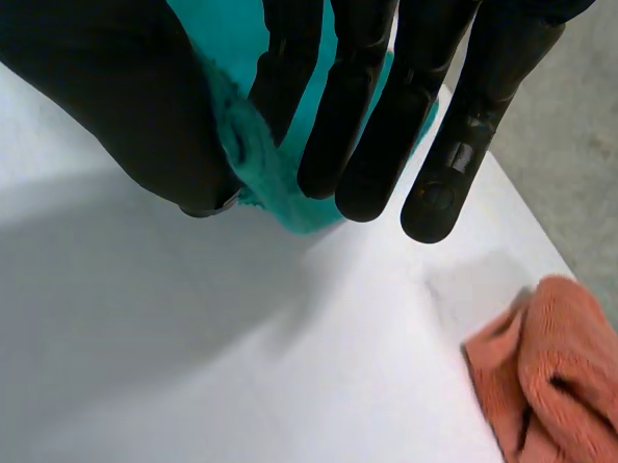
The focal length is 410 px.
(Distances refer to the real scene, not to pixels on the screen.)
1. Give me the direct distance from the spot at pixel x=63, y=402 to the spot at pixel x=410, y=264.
The spot at pixel x=63, y=402 and the spot at pixel x=410, y=264 sit about 210 mm from each other.
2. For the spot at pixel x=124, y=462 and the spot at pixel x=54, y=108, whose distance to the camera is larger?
From the camera's viewpoint, the farther of the spot at pixel x=124, y=462 and the spot at pixel x=54, y=108 is the spot at pixel x=54, y=108.
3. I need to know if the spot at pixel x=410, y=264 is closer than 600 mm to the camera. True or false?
True
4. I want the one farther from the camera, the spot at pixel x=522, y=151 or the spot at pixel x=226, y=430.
Of the spot at pixel x=522, y=151 and the spot at pixel x=226, y=430, the more distant from the viewpoint is the spot at pixel x=522, y=151.
